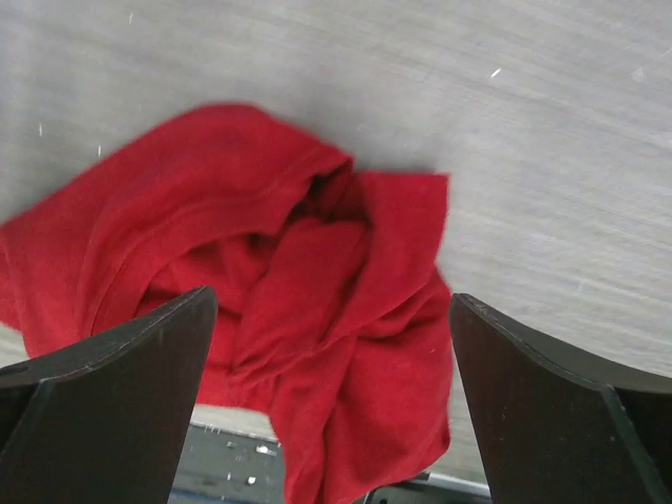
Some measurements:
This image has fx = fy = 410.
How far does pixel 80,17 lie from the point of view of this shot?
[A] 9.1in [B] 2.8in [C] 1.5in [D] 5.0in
[A]
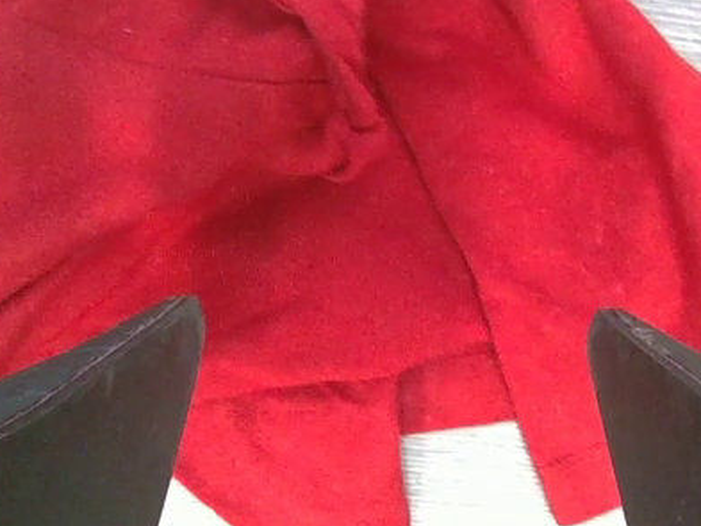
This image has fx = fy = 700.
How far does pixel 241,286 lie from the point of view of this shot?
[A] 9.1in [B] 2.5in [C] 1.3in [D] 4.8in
[A]
